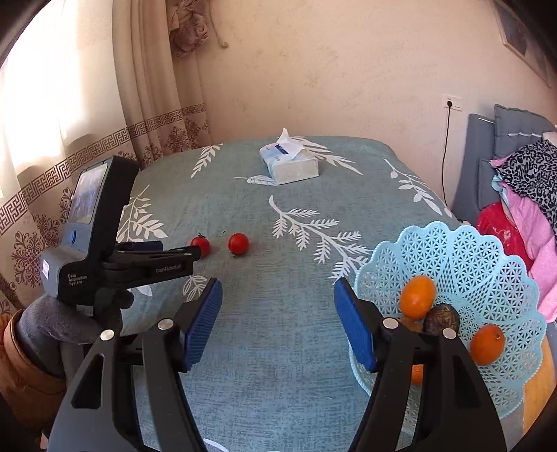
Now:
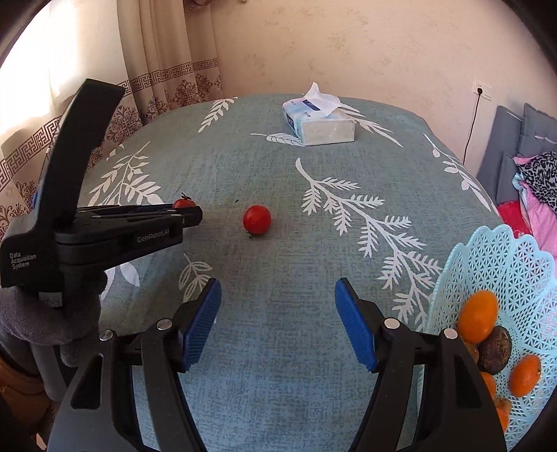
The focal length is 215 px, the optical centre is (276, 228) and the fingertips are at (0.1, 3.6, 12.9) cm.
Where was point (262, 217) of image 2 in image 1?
[242, 241]
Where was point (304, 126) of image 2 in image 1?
[275, 168]
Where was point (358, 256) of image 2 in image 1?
[314, 263]
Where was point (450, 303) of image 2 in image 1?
[389, 288]
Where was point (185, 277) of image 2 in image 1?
[187, 287]
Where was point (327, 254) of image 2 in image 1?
[290, 264]
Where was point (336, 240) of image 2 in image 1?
[297, 253]
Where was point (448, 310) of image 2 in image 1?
[387, 294]
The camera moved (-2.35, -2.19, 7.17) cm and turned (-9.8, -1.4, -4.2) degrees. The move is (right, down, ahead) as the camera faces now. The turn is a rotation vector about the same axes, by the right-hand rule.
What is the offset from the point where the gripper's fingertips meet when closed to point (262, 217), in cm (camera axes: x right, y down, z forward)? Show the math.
Match in image 1: (242, 241)
Lens distortion: small
Without the rotation = (242, 241) rotated by (9.8, 1.4, 4.2) degrees = (248, 202)
Shift in y = 202 - 217 = -15 px
Pixels from centre = 202 - 228 = -26 px
Depth = (focal length * move down - pixels from centre * move ahead) / shift = (215 * (-2.19) - (-26) * 7.17) / (-15) = (-470.85 - (-186.42)) / (-15) = -284.43 / (-15) = 19.0 cm
Right of the camera = (x - centre x) * depth / focal length = (262 - 276) * 19.0 / 215 = -1.2 cm
Down from the camera = (y - centre y) * depth / focal length = (217 - 228) * 19.0 / 215 = -1.0 cm
Offset = (right, down, depth) - fingertips = (-1.2, -1.0, 19.0) - (0.1, 3.6, 12.9) = (-1.3, -4.6, 6.1) cm
Would the fingertips close on that exact spot? no
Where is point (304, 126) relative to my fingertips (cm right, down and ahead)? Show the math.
Match in image 1: (275, 168)
Lens distortion: too large to triangulate
Depth by eye: about 28.8 cm
Right of the camera: about 4.1 cm
Down from the camera: about -15.0 cm
Offset = (right, down, depth) - fingertips = (4.1, -15.0, 28.8) - (0.1, 3.6, 12.9) = (4.0, -18.6, 15.9) cm
Would the fingertips close on that exact spot? no
